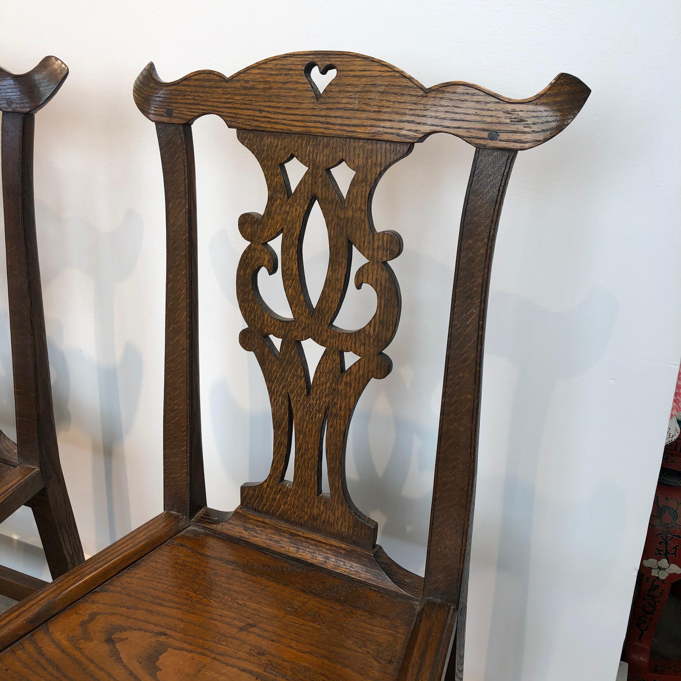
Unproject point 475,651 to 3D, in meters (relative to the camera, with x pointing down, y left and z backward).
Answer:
(0.51, -0.22, -1.00)

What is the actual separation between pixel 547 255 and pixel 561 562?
45 cm

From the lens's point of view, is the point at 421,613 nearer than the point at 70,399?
Yes

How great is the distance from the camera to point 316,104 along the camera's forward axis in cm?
63

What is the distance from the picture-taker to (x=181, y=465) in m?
0.80

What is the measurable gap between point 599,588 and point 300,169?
2.42 feet

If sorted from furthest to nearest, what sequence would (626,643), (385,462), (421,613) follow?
(626,643) → (385,462) → (421,613)

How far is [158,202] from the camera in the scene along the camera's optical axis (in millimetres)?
1009

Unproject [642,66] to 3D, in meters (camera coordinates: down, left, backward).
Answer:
(-0.30, -0.33, -0.67)

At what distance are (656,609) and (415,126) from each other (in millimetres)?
1015

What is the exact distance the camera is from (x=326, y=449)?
0.71 m

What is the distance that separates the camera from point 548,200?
0.76 m

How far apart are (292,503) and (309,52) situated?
0.51 m

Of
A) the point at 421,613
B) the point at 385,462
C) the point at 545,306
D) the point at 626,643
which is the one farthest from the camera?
the point at 626,643

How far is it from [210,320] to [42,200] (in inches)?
16.0

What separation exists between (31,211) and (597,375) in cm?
80

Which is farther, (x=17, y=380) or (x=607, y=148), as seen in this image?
(x=17, y=380)

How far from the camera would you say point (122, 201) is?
41.1 inches

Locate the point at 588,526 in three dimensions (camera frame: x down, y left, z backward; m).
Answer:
(0.26, -0.35, -0.85)

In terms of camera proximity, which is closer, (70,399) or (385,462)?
(385,462)

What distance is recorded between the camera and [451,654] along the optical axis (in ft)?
2.23

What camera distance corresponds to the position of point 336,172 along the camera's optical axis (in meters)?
0.86

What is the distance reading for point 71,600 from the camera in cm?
67
